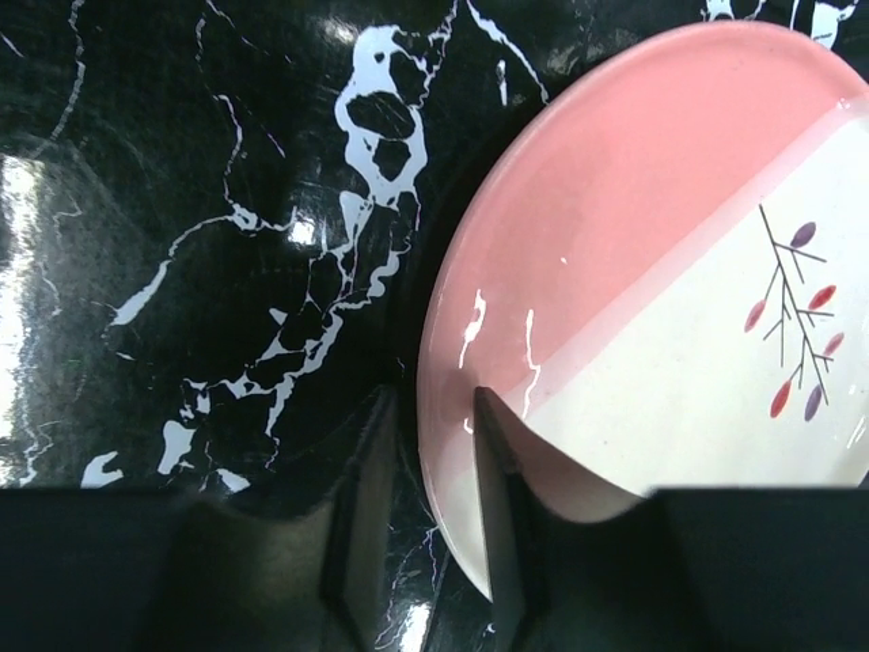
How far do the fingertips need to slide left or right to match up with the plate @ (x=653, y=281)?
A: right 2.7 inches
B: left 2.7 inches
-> A: right 2.7 inches
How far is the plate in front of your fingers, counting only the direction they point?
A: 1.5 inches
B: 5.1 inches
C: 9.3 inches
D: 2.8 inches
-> A: 1.5 inches
